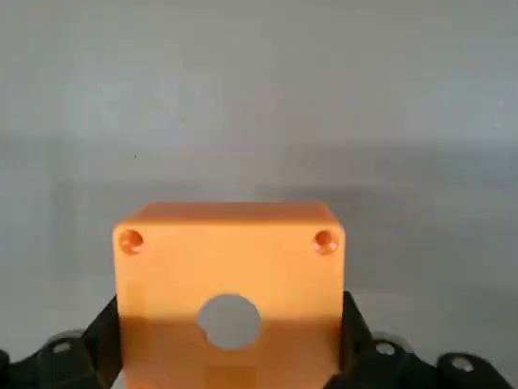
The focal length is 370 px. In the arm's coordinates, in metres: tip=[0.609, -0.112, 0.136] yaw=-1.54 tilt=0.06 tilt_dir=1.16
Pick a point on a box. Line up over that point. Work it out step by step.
Box: at (230, 273)
Spot straight below the gripper: (236, 299)
Gap right in the image ≈ 0.002 m
Gap up in the image ≈ 0.024 m
Image right, in the arm's axes = (cos(yaw), sin(yaw)) = (cos(-1.54), sin(-1.54)) = (0.031, -1.000)
Image up, in the arm's axes = (-sin(yaw), cos(yaw)) = (1.000, 0.031)
Move = gap right × image right + gap up × image up = 0.002 × (0.031, -1.000) + 0.024 × (1.000, 0.031) = (0.024, -0.001) m
Goal = tip + move = (0.609, -0.112) + (0.024, -0.001) = (0.633, -0.113) m
Distance to move = √(0.024² + (-0.001)²) = 0.024 m
Lined up before moving (within 0.02 m)? 0.024 ≥ 0.02, so no
